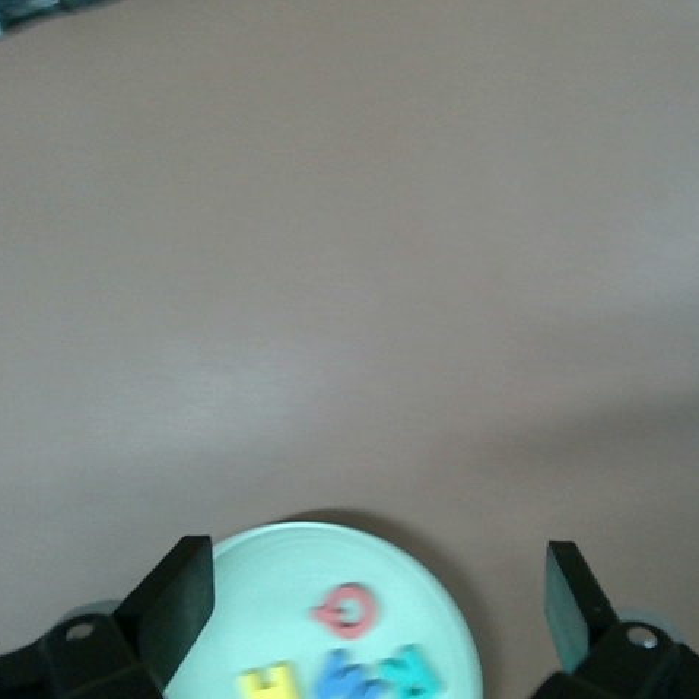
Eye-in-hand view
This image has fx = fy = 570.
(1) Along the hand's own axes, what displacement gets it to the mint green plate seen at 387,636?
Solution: left 0.8 centimeters, down 13.0 centimeters, forward 17.7 centimeters
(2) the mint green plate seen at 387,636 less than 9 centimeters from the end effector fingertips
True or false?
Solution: false
